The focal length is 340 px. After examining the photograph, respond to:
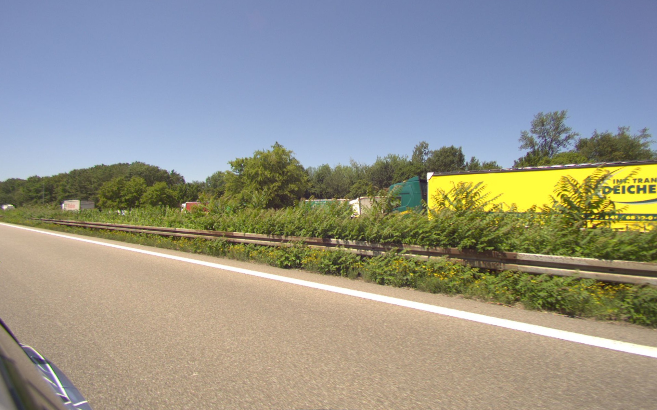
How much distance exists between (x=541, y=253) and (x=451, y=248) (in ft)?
4.59

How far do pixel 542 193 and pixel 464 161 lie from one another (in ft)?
220

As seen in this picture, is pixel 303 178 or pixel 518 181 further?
pixel 303 178

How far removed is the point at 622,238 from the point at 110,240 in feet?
62.7

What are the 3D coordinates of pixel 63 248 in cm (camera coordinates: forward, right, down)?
(1312, -999, 168)

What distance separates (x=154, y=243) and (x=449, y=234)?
12.0 metres

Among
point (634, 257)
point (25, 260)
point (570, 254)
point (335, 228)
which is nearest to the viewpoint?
point (634, 257)

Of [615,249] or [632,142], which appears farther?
[632,142]

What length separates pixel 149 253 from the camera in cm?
1134

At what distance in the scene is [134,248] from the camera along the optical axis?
12934 millimetres

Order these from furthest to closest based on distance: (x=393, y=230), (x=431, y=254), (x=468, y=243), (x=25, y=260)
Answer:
(x=25, y=260), (x=393, y=230), (x=431, y=254), (x=468, y=243)

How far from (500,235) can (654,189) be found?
1267 centimetres

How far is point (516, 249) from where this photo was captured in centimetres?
584

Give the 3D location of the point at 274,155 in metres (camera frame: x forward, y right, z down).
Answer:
(46.64, -6.72, -6.37)

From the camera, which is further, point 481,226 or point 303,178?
point 303,178

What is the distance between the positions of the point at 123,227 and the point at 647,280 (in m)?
18.8

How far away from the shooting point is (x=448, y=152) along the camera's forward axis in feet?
248

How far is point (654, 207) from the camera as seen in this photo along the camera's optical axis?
13.4 m

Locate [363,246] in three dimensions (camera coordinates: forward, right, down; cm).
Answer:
(762, 90, 92)

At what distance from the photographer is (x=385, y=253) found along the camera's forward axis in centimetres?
711

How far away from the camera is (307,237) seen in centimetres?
896

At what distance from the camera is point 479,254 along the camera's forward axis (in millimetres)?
5916

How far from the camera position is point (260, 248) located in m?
9.63
